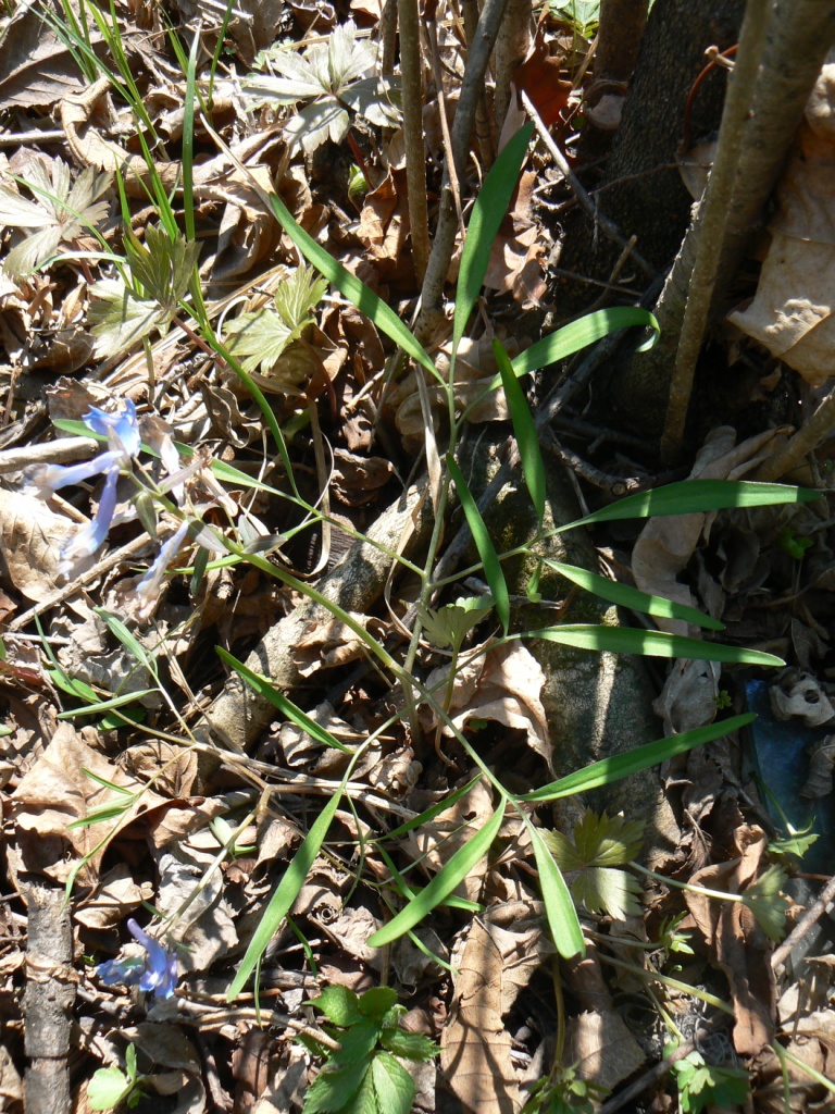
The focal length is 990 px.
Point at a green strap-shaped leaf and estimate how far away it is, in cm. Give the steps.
Pixel: (651, 645)
Endpoints: (518, 636), (785, 663)
Span in pixels = sqrt((785 - 518)^2 + (663 - 636)^2) = 268 px
True span ≈ 5.1 cm
Depth = focal length * true span / span in pixels = 990 * 5.1 / 268 = 18.8 cm
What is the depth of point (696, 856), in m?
0.22
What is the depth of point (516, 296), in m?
0.25
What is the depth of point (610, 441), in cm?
24.5
